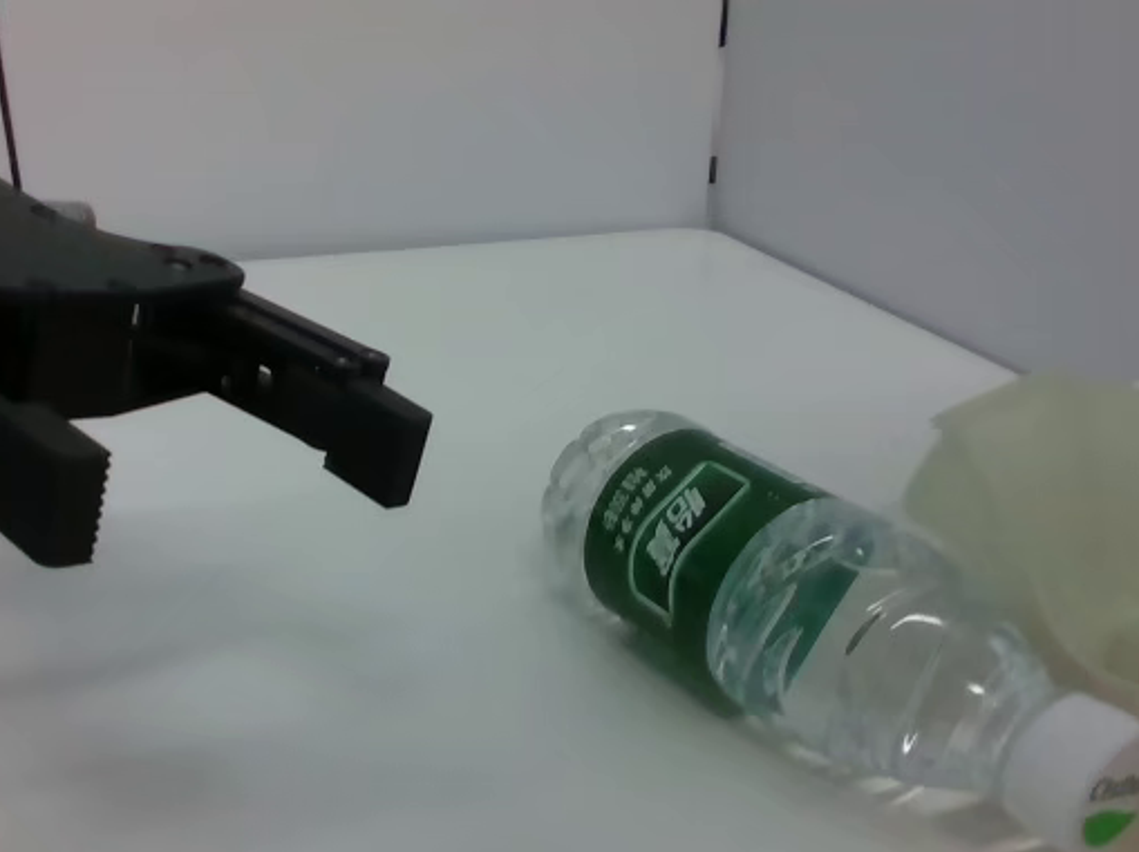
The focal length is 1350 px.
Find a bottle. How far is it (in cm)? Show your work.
Position in the image: (788, 598)
Endpoints: (794, 746), (903, 528)
Apparent size = √((903 − 794)² + (746 − 528)²) = 244 px
Actual size ≈ 6.1 cm
Depth = focal length × actual size ÷ apparent size = 1350 × 6.1 ÷ 244 = 33.8 cm
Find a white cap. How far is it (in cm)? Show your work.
Position in the image: (1081, 770)
Endpoints: (1036, 835), (1120, 711)
Apparent size = √((1120 − 1036)² + (835 − 711)²) = 150 px
Actual size ≈ 3.2 cm
Depth = focal length × actual size ÷ apparent size = 1350 × 3.2 ÷ 150 = 28.8 cm
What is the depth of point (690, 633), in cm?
35.2
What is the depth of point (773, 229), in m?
0.79
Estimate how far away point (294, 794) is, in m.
0.33
